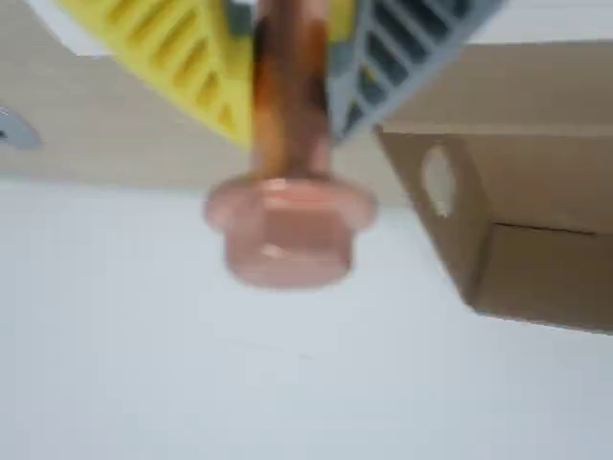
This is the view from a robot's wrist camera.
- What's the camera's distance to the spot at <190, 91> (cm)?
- 11.3 centimetres
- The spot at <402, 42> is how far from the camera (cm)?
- 10.0 centimetres
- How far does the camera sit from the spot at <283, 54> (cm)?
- 11.1 centimetres
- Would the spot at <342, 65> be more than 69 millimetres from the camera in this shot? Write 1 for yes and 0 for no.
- 1
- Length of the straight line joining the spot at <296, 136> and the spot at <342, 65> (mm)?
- 23 millimetres
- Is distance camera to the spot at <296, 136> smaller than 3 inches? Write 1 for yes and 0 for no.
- 0
